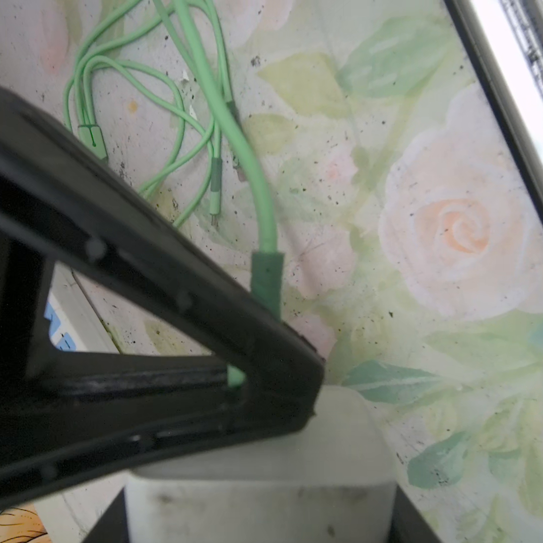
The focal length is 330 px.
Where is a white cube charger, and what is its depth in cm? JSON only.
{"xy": [260, 515], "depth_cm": 6.7}
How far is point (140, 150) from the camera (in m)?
0.235
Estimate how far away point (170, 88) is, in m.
0.210
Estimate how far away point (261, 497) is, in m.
0.066
